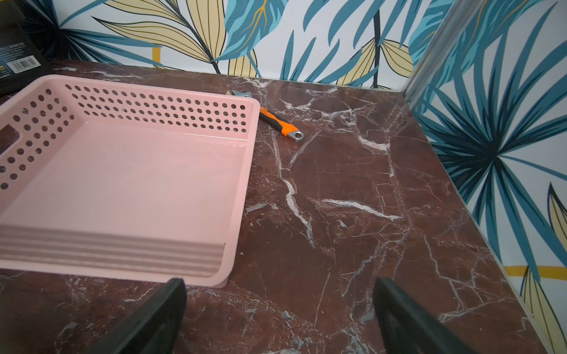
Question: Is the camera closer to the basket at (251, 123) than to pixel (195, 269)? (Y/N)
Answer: N.

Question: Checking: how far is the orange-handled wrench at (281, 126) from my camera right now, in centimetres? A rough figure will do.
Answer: Close to 40 cm.

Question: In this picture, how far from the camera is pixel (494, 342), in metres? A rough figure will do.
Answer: Its depth is about 0.24 m.

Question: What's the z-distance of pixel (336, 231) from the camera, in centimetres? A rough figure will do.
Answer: I'd estimate 30 cm.

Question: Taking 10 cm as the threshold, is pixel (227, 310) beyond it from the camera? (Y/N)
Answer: Y.

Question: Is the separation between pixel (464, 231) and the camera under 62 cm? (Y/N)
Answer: Y.

